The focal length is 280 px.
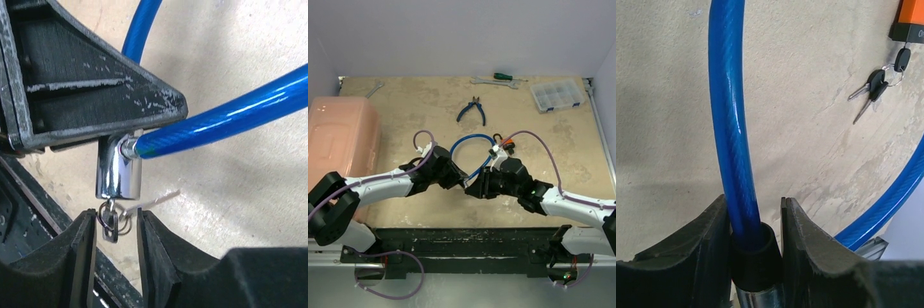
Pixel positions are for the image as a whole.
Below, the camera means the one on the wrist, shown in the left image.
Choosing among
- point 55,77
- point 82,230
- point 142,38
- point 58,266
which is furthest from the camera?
point 142,38

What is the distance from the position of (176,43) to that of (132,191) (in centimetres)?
14.1

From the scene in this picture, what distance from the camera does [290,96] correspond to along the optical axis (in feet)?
0.279

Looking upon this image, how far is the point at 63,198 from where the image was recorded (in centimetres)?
31.0

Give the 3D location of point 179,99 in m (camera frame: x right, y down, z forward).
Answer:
(0.012, -0.028, 0.144)

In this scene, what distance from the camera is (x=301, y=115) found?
177 millimetres

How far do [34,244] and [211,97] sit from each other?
0.280 meters

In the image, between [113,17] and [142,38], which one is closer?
[142,38]

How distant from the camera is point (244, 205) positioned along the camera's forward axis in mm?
194

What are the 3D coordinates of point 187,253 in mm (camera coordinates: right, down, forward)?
(9, 28, 80)

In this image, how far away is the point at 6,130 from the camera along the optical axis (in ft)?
0.361

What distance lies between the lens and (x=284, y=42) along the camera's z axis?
0.602 ft

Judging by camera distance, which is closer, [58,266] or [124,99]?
[58,266]

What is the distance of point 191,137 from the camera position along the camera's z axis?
107mm

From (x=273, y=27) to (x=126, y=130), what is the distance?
0.124 meters

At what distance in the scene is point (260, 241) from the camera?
18.8 cm

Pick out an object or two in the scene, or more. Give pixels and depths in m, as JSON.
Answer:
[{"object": "chrome lock cylinder", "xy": [119, 171], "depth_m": 0.140}, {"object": "key", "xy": [110, 225], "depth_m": 0.139}]

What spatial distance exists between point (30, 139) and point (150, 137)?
0.166 ft
